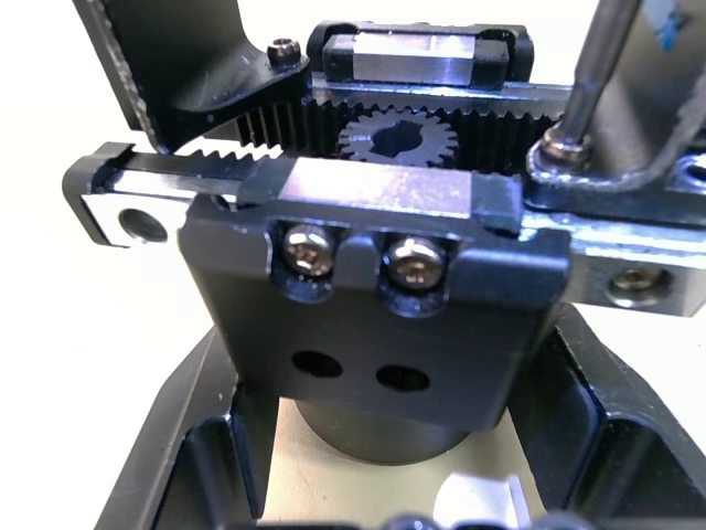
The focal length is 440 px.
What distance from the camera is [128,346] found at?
10.3 centimetres

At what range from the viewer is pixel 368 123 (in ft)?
0.208

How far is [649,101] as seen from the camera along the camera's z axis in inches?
1.60

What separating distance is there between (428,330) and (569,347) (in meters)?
0.029

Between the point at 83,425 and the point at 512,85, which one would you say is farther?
the point at 83,425

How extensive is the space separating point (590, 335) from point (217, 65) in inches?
2.70

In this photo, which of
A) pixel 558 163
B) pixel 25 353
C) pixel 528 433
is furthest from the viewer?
pixel 25 353

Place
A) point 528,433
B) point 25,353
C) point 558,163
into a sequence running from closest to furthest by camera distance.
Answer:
point 558,163 → point 528,433 → point 25,353

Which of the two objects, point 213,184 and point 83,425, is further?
point 83,425

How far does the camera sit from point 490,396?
2.01 inches

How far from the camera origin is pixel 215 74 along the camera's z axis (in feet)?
0.199

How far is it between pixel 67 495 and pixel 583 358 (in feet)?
0.314

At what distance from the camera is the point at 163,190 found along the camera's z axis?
5.4 cm

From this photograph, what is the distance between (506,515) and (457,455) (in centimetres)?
1.3

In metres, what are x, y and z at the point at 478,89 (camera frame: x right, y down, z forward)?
(0.020, -0.026, 0.066)

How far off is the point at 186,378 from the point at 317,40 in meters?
0.058

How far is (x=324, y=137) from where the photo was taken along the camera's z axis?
0.071 meters

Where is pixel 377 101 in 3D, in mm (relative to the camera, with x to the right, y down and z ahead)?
(4, -25, 67)

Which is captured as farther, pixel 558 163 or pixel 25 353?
pixel 25 353

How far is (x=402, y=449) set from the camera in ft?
0.257

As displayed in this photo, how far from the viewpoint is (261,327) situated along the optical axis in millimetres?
51

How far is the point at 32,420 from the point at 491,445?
9.8cm

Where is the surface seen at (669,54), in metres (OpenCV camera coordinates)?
(0.029, -0.019, 0.038)
